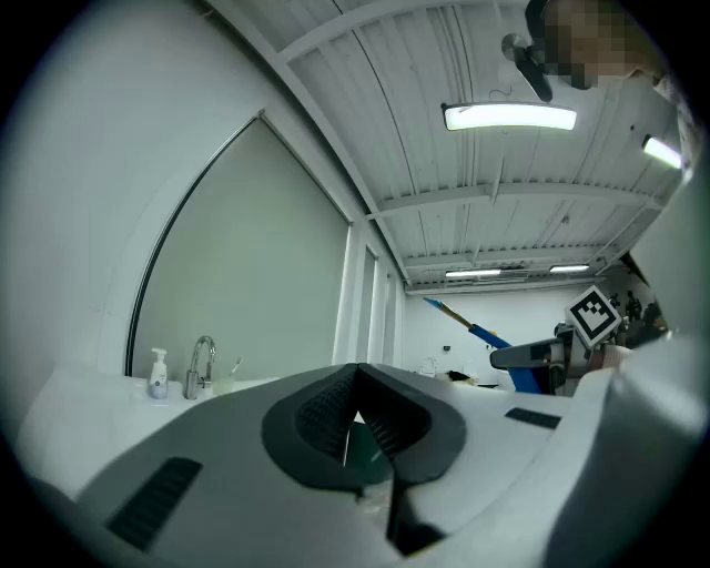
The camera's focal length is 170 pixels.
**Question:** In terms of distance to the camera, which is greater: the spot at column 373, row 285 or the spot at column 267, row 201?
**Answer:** the spot at column 373, row 285

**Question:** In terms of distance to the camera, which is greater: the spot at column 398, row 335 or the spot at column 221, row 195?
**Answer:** the spot at column 398, row 335

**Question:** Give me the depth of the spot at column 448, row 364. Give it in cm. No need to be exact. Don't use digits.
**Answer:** three hundred fifty-six centimetres

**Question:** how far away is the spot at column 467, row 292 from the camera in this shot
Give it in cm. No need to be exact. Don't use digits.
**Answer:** three hundred ninety-one centimetres

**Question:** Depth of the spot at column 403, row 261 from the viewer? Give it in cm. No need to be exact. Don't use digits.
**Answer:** three hundred forty centimetres

